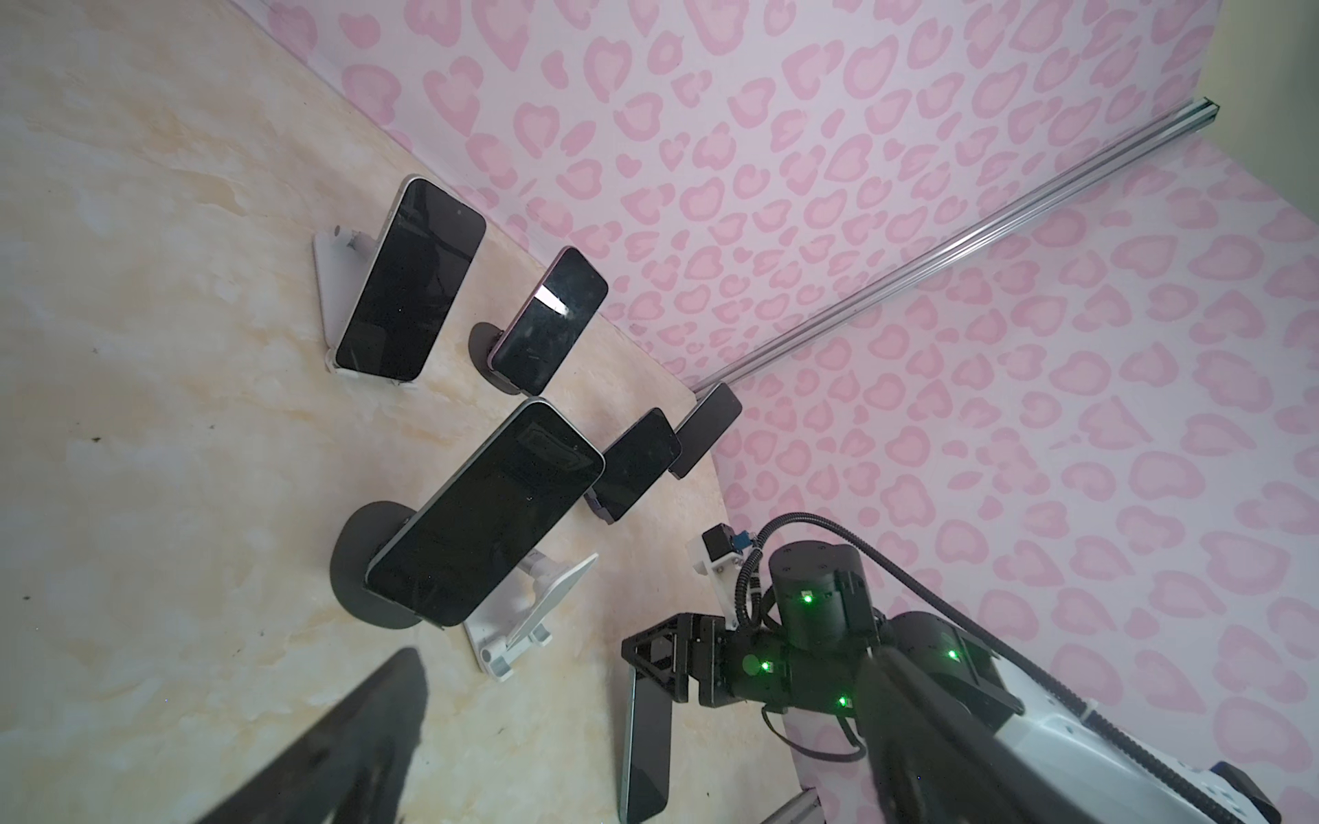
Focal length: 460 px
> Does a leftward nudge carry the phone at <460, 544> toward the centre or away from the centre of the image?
away from the centre
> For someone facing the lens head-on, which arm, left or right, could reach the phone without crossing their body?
right
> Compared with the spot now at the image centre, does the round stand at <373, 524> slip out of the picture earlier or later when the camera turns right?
earlier
